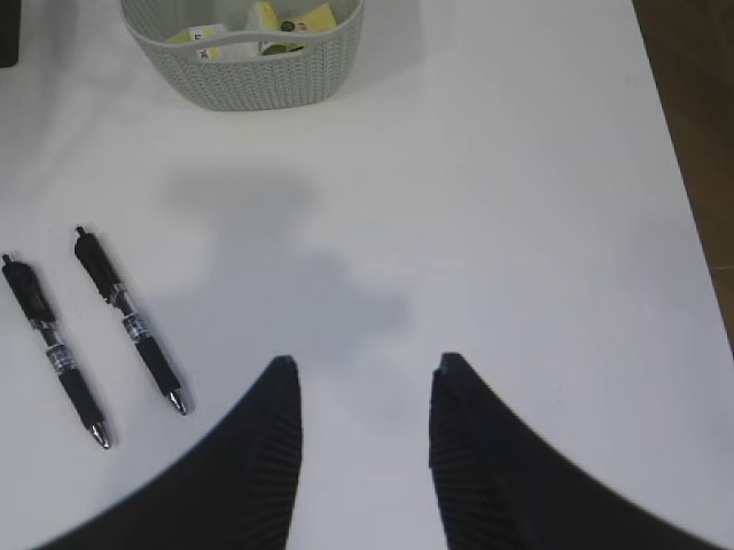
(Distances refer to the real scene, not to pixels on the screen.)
Prompt: Give me the direct distance from the point at 287,105 to the point at 293,64. Roughly is fine.
Response: Roughly 6 cm

Prompt: I want to know how far the point at 287,105 is from the camera. Roughly is fine.
Response: Roughly 42 cm

Prompt: Estimate depth: the point at 302,134. Roughly is fine.
Response: Roughly 42 cm

Prompt: How far away does the point at 153,120 sit from the point where this was shot? Roughly is fine.
Response: Roughly 42 cm

Prompt: Who's farther from the camera here, the point at 336,355 or the point at 156,80?
Response: The point at 156,80

Prompt: Pick the farther one: the point at 498,154 or the point at 293,64.
Response: The point at 498,154

